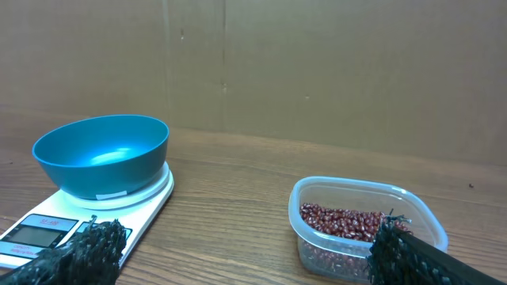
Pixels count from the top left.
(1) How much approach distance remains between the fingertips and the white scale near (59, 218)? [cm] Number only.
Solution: 17.8
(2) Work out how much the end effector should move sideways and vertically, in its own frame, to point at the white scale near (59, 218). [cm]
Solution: left: 24.4, down: 15.2
